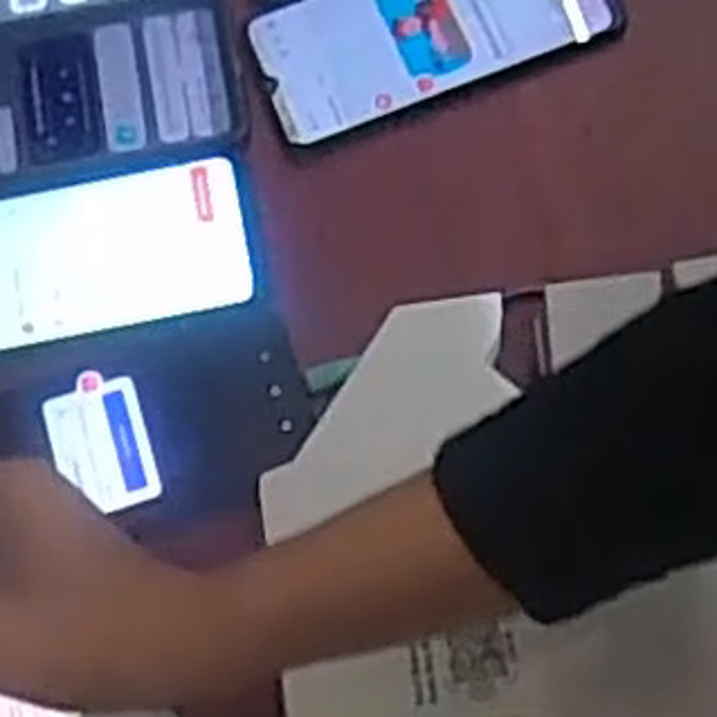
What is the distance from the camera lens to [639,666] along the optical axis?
1.829 ft

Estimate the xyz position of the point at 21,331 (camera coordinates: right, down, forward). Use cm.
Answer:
(-14.6, -1.2, 62.3)

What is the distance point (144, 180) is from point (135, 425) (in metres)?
0.113

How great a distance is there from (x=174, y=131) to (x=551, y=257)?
182 mm

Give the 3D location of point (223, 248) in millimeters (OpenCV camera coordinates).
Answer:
(-59, -48, 623)

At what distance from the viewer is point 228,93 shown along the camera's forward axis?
0.643m

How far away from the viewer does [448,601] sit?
47.8 cm

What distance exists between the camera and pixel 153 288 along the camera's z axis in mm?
623

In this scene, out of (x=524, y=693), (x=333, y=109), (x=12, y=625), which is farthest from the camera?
(x=333, y=109)

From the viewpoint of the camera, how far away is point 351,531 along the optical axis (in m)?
0.474

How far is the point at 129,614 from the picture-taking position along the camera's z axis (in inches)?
17.86

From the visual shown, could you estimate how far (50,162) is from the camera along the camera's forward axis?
0.640m

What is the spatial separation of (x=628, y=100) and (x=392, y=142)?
0.111m

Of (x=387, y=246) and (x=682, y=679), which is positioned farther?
(x=387, y=246)

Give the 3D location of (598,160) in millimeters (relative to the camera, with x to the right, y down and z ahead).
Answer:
(111, -91, 656)

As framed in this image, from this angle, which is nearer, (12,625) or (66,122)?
(12,625)

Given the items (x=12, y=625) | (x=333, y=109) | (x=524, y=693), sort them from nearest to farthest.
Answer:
(x=12, y=625) → (x=524, y=693) → (x=333, y=109)

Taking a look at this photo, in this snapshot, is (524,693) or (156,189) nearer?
(524,693)

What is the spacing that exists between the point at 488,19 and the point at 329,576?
0.295m

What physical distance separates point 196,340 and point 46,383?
0.217 ft

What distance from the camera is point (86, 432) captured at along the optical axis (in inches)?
23.73

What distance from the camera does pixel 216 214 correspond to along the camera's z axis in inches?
24.77

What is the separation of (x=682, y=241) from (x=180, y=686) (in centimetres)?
32.7
